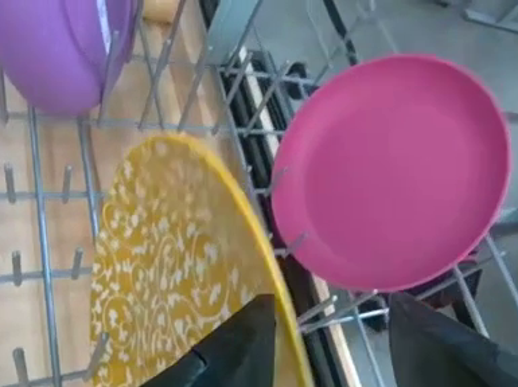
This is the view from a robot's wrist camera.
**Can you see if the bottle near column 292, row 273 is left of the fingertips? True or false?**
I can't answer that: there isn't a bottle in the photo.

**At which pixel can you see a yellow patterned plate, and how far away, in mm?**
column 167, row 269, 172 millimetres

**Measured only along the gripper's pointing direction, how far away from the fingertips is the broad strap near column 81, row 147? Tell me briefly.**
I can't tell, because I don't see any broad strap.

